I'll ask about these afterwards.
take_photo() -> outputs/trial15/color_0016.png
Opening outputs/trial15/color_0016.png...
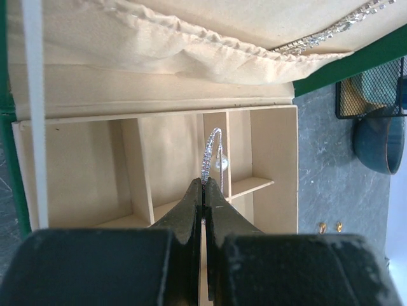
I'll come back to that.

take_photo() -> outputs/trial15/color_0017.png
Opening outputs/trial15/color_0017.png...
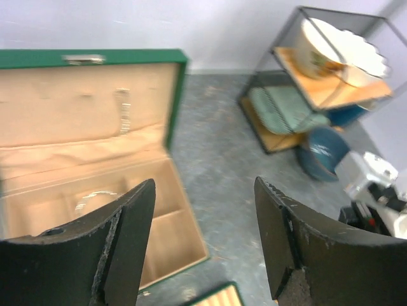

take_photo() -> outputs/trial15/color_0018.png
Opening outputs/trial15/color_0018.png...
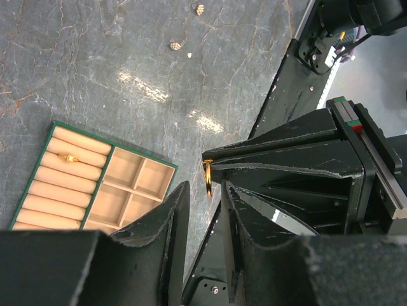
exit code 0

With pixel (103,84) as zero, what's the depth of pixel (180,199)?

-192 millimeters.

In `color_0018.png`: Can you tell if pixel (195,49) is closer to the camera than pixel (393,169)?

No.

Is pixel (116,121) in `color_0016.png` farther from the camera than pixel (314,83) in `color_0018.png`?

No.

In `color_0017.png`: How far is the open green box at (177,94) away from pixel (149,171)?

150 millimeters.

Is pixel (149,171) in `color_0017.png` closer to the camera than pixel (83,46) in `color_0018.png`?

No.

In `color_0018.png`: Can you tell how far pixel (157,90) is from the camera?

335 millimeters.

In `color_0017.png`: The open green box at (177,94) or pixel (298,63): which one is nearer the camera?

The open green box at (177,94).

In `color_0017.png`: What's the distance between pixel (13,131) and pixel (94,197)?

153 millimeters.

